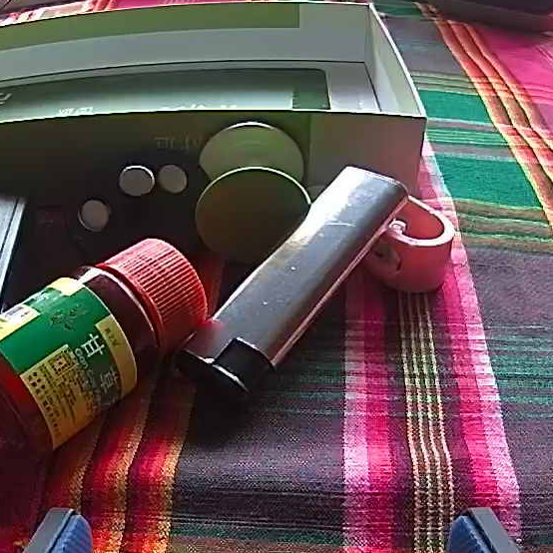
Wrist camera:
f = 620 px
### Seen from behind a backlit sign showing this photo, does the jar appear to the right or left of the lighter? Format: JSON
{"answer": "right"}

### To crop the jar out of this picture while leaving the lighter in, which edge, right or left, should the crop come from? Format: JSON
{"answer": "left"}

